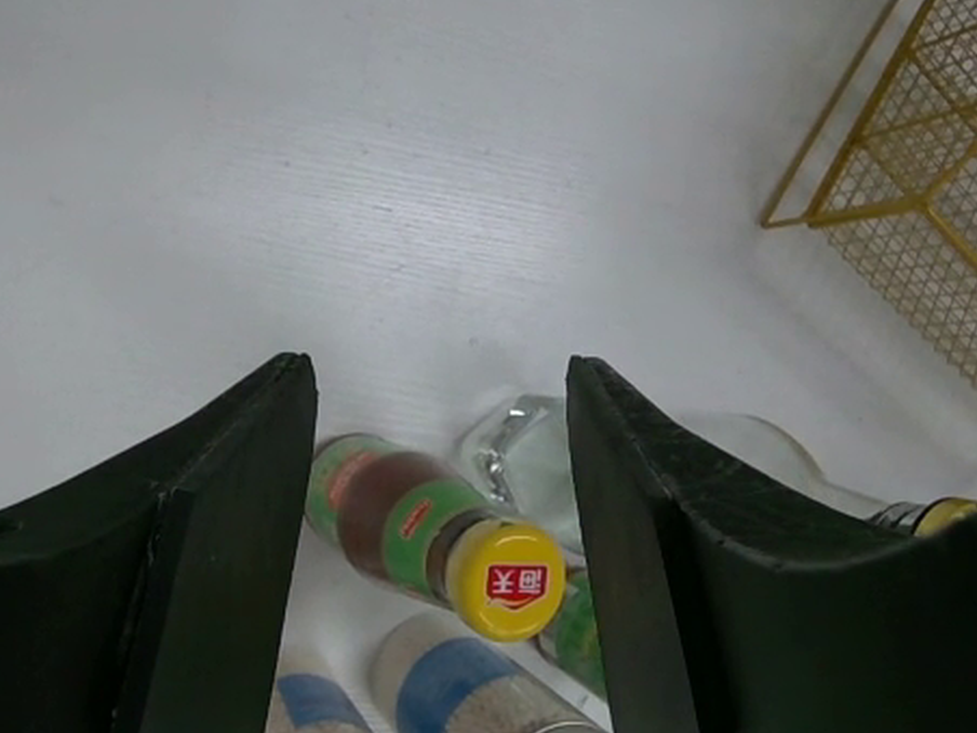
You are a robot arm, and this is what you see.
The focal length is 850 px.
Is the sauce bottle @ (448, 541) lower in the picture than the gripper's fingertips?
Yes.
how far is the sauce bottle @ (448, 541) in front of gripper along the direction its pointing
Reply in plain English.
Looking down the gripper's axis, the fingertips are behind the sauce bottle @ (448, 541) by 1.6 centimetres.
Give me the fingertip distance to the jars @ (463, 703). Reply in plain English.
The separation between the fingertips and the jars @ (463, 703) measures 22.8 centimetres.
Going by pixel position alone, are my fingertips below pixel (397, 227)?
Yes.
